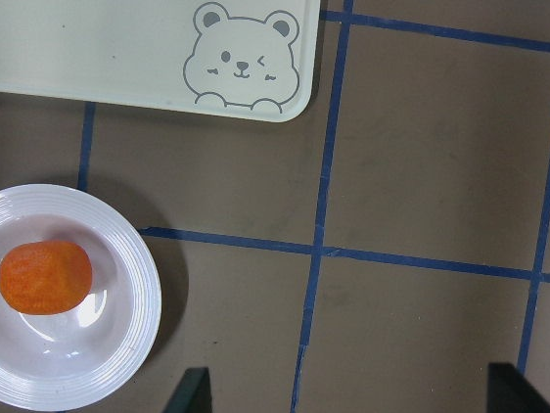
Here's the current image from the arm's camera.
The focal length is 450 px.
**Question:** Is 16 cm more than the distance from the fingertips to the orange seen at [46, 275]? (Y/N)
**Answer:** N

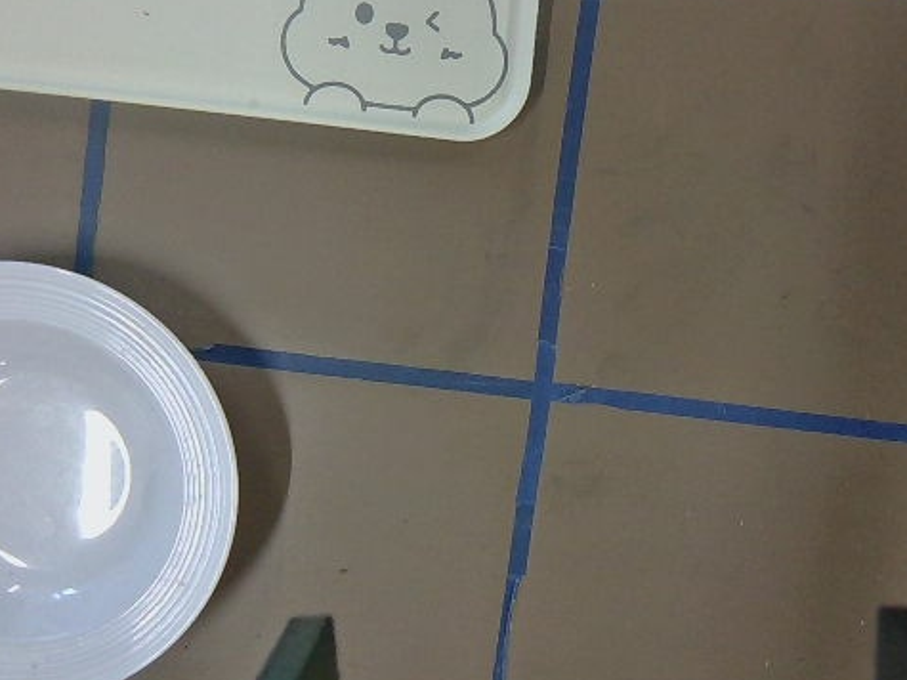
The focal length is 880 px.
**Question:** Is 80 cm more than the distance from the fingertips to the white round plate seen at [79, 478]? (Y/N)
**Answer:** Y

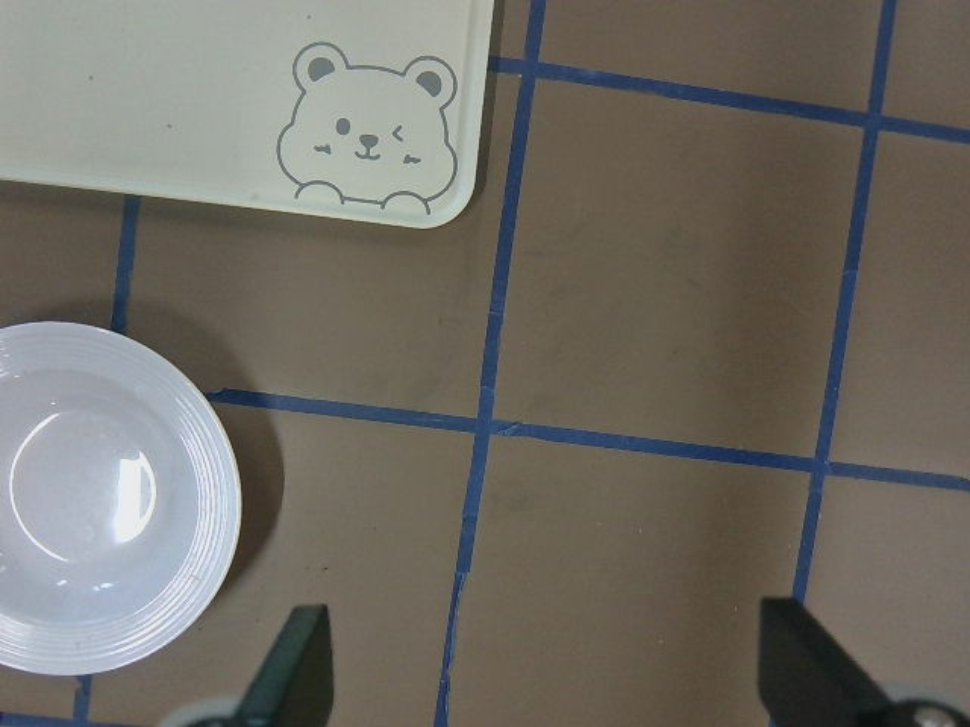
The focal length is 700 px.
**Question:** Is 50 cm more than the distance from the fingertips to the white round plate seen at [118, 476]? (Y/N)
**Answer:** Y

